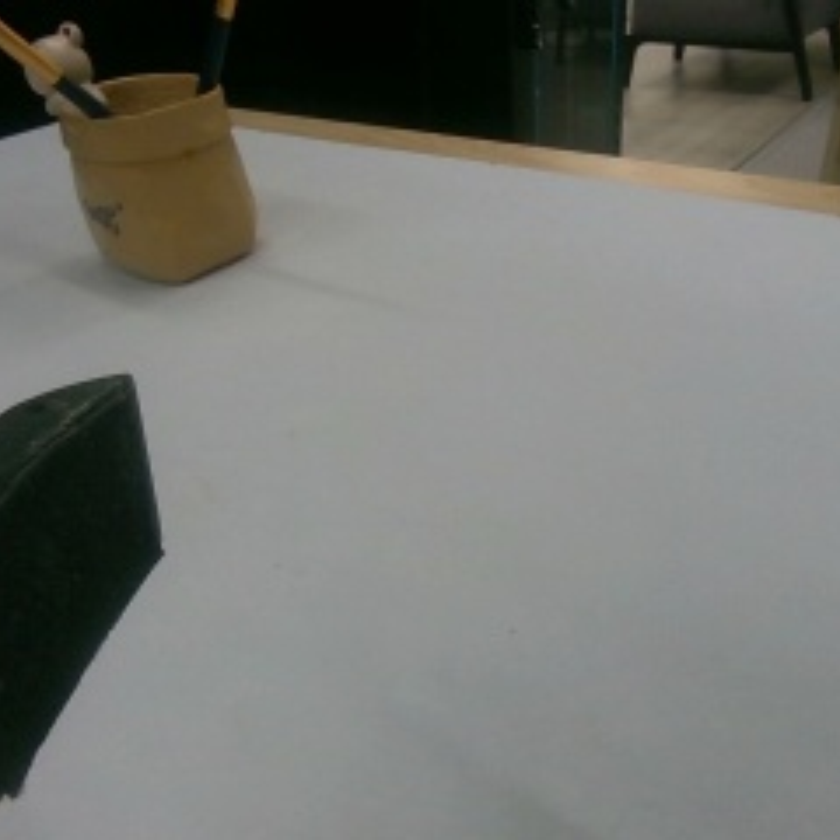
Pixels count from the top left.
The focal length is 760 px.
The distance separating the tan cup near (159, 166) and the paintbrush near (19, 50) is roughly 6.3 centimetres.
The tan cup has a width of 7.2 centimetres.
